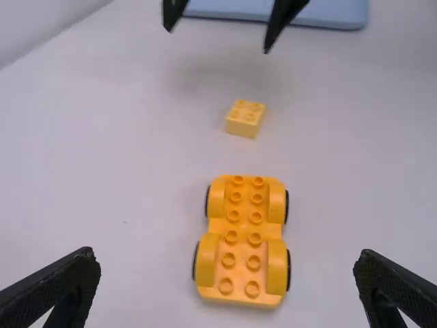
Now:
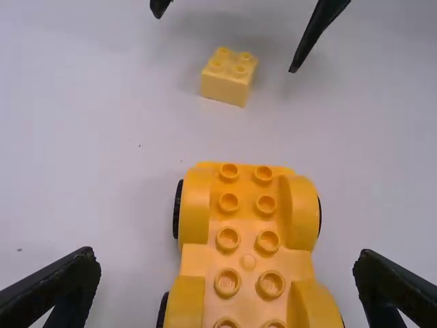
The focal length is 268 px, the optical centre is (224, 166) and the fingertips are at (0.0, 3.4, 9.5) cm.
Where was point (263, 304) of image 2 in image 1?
[250, 248]
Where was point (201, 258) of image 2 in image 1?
[219, 225]
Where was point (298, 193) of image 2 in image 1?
[274, 192]
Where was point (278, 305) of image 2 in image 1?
[258, 249]
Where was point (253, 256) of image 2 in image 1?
[247, 225]
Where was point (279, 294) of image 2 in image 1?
[259, 243]
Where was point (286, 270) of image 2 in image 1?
[264, 232]
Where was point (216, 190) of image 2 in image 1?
[229, 190]
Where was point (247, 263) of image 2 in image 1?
[243, 228]
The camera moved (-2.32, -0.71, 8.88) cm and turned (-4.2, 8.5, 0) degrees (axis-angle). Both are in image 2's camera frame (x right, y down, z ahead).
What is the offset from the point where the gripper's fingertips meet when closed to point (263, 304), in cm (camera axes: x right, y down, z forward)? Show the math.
Same point in image 1: (250, 248)
Lens distortion: small
Corrected for the turn = (250, 248) rotated by (4.2, -8.5, 0) degrees = (210, 227)
Disparity in y = 227 − 304 = -77 px
Pixels from centre = 227 − 166 = 61 px
Depth = (focal length × move down − pixels from centre × move ahead) / disparity = (268 × (-0.71) − 61 × 8.88) / (-77) = (-190.28 − 541.68) / (-77) = -731.96 / (-77) = 9.5 cm
Right of the camera = (x − centre x) × depth / focal length = (263 − 224) × 9.5 / 268 = 1.4 cm
Down from the camera = (y − centre y) × depth / focal length = (304 − 166) × 9.5 / 268 = 4.9 cm
Offset = (right, down, depth) − fingertips = (1.4, 4.9, 9.5) − (0.0, 3.4, 9.5) = (1.4, 1.5, 0.0) cm
Is that point where the fingertips would close? maybe
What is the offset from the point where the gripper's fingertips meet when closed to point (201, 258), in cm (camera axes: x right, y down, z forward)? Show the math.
Same point in image 1: (219, 225)
Lens distortion: small
Corrected for the turn = (219, 225) rotated by (4.2, -8.5, 0) degrees = (179, 205)
Disparity in y = 205 − 258 = -53 px
Pixels from centre = 205 − 166 = 39 px
Depth = (focal length × move down − pixels from centre × move ahead) / disparity = (268 × (-0.71) − 39 × 8.88) / (-53) = (-190.28 − 346.32) / (-53) = -536.6 / (-53) = 10.1 cm
Right of the camera = (x − centre x) × depth / focal length = (201 − 224) × 10.1 / 268 = -0.9 cm
Down from the camera = (y − centre y) × depth / focal length = (258 − 166) × 10.1 / 268 = 3.5 cm
Offset = (right, down, depth) − fingertips = (-0.9, 3.5, 10.1) − (0.0, 3.4, 9.5) = (-0.9, 0.1, 0.6) cm
Is that point where the fingertips would close? maybe
